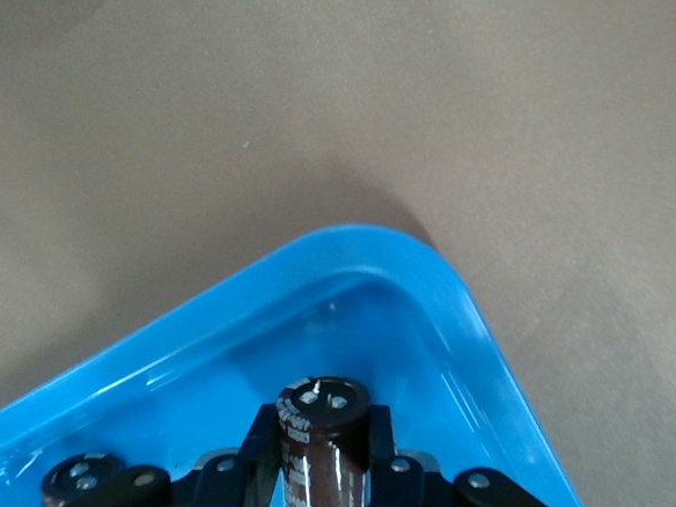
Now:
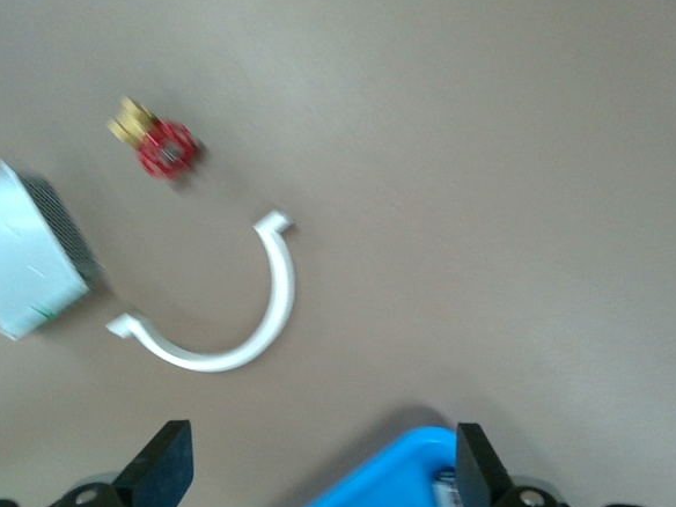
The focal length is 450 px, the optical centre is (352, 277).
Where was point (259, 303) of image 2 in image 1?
out of view
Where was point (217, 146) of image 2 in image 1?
out of view
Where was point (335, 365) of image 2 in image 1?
[182, 22]
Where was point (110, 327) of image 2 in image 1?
out of view
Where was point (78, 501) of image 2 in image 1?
on the gripper
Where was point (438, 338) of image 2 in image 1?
out of view
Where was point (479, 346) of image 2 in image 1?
[615, 24]
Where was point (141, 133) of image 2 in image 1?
out of view
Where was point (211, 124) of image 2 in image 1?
out of view
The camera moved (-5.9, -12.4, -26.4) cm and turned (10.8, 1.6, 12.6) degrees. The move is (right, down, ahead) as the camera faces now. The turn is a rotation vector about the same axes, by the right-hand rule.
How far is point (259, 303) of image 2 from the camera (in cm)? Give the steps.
Same point in image 1: out of view, so can't triangulate
Depth ≈ 42.5 cm
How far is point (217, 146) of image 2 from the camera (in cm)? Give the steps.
Same point in image 1: out of view, so can't triangulate
Depth ≈ 41.6 cm
